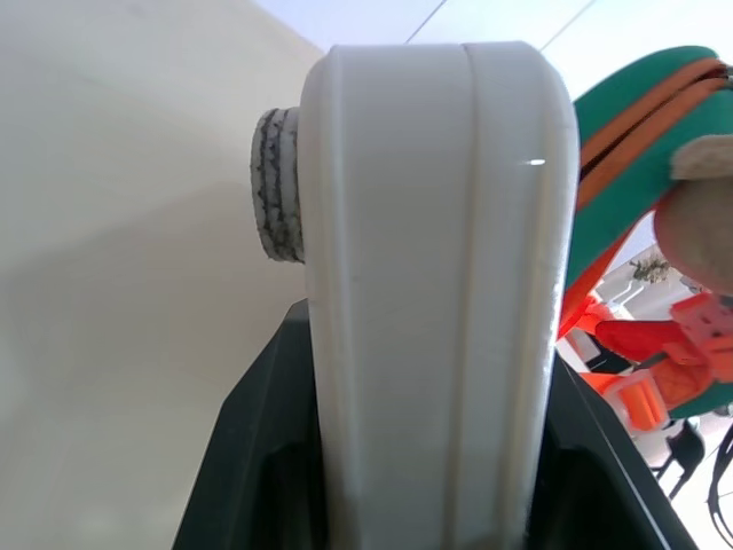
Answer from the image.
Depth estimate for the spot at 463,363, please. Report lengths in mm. Somewhere near 57 millimeters.
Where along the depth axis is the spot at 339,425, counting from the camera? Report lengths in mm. 58 millimeters from the camera.
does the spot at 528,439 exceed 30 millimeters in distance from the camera yep
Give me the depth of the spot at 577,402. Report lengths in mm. That's 64 millimeters.
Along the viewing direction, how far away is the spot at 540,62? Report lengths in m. Somewhere near 0.060 meters.
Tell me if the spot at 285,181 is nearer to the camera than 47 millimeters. nope
